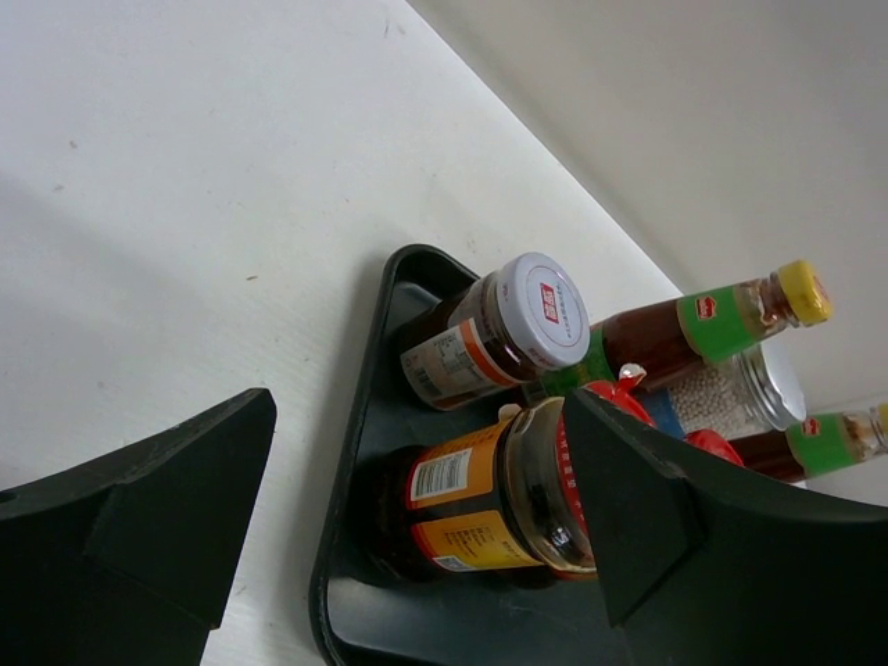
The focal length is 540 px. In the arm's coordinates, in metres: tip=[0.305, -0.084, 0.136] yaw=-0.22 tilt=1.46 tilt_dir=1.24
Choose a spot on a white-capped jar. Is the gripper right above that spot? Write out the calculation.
White-capped jar: pixel (516, 326)
Going straight down, the gripper lands at: (224, 489)
Gap right in the image ≈ 0.086 m
Gap up in the image ≈ 0.074 m
Image right, in the arm's axes = (cos(yaw), sin(yaw)) = (cos(-0.22), sin(-0.22)) = (0.976, -0.218)
Image up, in the arm's axes = (-sin(yaw), cos(yaw)) = (0.218, 0.976)
Move = gap right × image right + gap up × image up = 0.086 × (0.976, -0.218) + 0.074 × (0.218, 0.976) = (0.100, 0.053) m
New position = tip + move = (0.305, -0.084) + (0.100, 0.053) = (0.405, -0.031) m
Length of the move = √(0.100² + 0.053²) = 0.113 m
Lined up (within 0.02 m)? 0.113 ≥ 0.02, so no
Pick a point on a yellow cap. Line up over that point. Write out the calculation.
Yellow cap: pixel (806, 294)
Going straight down, the gripper lands at: (224, 489)
Gap right in the image ≈ 0.188 m
Gap up in the image ≈ 0.089 m
Image right, in the arm's axes = (cos(yaw), sin(yaw)) = (cos(-0.22), sin(-0.22)) = (0.976, -0.218)
Image up, in the arm's axes = (-sin(yaw), cos(yaw)) = (0.218, 0.976)
Move = gap right × image right + gap up × image up = 0.188 × (0.976, -0.218) + 0.089 × (0.218, 0.976) = (0.203, 0.046) m
New position = tip + move = (0.305, -0.084) + (0.203, 0.046) = (0.508, -0.038) m
Length of the move = √(0.203² + 0.046²) = 0.208 m
Lined up before moving (within 0.02 m)? 0.208 ≥ 0.02, so no
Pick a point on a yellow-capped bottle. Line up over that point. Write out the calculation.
Yellow-capped bottle: pixel (680, 336)
Going straight down, the gripper lands at: (224, 489)
Gap right in the image ≈ 0.182 m
Gap up in the image ≈ 0.090 m
Image right, in the arm's axes = (cos(yaw), sin(yaw)) = (cos(-0.22), sin(-0.22)) = (0.976, -0.218)
Image up, in the arm's axes = (-sin(yaw), cos(yaw)) = (0.218, 0.976)
Move = gap right × image right + gap up × image up = 0.182 × (0.976, -0.218) + 0.090 × (0.218, 0.976) = (0.197, 0.048) m
New position = tip + move = (0.305, -0.084) + (0.197, 0.048) = (0.502, -0.036) m
Length of the move = √(0.197² + 0.048²) = 0.203 m
Lined up before moving (within 0.02 m)? 0.203 ≥ 0.02, so no
